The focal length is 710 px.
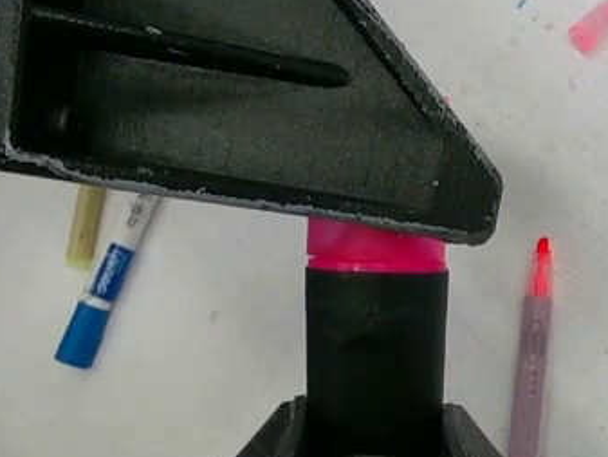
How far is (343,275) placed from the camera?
125 mm

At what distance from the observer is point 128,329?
0.354 meters

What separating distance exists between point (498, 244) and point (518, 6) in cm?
11.2

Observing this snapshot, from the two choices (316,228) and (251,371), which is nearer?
(316,228)

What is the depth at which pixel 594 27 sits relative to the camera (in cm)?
30.0

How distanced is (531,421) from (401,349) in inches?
6.36

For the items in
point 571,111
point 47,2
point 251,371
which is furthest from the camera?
point 251,371

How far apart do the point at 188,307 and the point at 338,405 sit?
0.737ft

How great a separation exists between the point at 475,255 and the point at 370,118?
0.611ft

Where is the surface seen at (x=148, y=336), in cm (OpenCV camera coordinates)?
(-7.4, 5.3, 34.9)

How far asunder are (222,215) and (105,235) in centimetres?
6.9

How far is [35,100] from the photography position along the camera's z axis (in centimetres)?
11.5

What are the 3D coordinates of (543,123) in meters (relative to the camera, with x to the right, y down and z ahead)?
(0.103, -0.045, 0.300)

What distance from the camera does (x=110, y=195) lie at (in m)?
0.383

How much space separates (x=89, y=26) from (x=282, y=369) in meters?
0.224

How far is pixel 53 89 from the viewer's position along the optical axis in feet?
0.390

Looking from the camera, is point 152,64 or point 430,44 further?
point 430,44

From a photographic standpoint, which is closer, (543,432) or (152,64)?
(152,64)

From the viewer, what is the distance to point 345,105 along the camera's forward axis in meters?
0.122

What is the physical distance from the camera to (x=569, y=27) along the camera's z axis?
12.16 inches

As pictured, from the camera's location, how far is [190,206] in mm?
361

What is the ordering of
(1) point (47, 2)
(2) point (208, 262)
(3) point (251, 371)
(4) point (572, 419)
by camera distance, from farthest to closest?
(2) point (208, 262) → (3) point (251, 371) → (4) point (572, 419) → (1) point (47, 2)

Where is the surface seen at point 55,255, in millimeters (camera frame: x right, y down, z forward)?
(-130, 15, 387)
